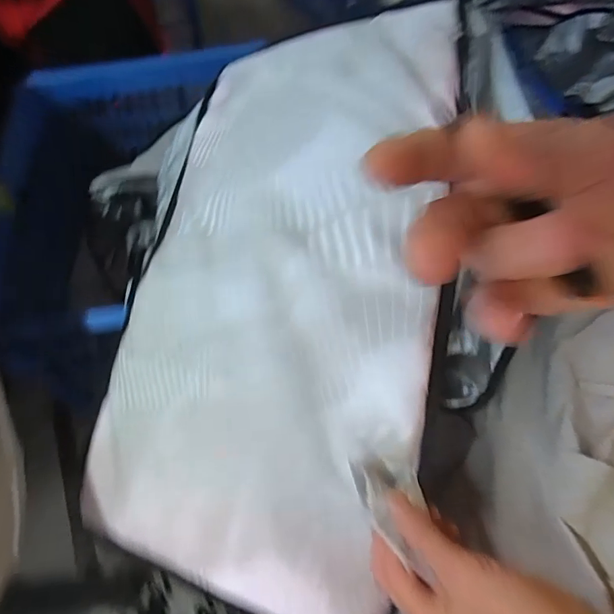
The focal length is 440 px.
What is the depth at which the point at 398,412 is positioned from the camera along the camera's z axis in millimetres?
397

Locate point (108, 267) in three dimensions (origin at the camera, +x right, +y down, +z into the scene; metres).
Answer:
(-0.366, -0.073, 0.771)

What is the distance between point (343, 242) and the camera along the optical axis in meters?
0.437

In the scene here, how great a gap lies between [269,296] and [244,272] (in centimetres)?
4.0

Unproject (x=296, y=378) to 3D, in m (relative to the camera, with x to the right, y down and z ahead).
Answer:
(-0.011, 0.064, 0.419)

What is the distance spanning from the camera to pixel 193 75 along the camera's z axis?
87.6 cm

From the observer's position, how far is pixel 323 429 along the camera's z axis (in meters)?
0.405

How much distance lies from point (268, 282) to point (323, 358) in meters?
0.095

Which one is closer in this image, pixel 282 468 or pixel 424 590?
pixel 424 590

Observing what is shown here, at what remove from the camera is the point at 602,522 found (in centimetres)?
39.9

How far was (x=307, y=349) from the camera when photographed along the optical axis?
42.5cm

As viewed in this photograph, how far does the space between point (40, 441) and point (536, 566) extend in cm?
71.4

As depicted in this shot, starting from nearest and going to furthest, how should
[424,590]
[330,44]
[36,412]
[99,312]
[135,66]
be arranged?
1. [424,590]
2. [330,44]
3. [99,312]
4. [36,412]
5. [135,66]

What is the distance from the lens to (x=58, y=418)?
2.520 feet

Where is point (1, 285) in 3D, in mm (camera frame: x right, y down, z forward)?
(-534, -38, 717)

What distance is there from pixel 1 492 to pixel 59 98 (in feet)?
2.471

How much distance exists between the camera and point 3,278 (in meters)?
0.717

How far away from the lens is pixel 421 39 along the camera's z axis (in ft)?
1.412

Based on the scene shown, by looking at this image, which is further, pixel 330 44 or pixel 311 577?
pixel 330 44

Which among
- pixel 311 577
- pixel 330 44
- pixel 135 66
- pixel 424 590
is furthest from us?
pixel 135 66

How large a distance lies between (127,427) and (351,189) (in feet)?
1.079

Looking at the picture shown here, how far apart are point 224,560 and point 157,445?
11.5 centimetres

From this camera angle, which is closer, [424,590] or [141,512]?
[424,590]
